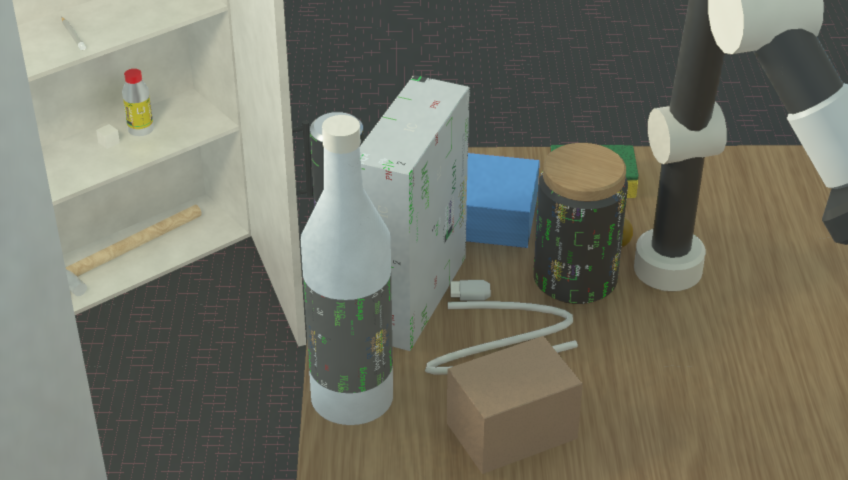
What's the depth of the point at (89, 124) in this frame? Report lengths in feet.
8.6
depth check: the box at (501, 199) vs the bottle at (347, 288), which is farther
box
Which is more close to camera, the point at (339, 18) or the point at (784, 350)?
point at (784, 350)
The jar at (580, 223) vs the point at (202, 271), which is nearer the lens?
jar at (580, 223)
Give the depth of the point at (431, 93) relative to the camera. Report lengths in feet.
4.5
